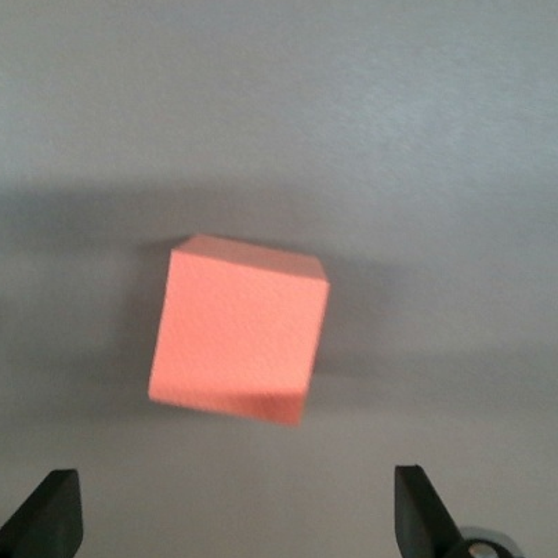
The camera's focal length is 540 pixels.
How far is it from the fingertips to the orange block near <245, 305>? The gap is 2.3 in.
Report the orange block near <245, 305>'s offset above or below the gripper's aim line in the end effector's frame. It's 1.8 in up in the gripper's frame.
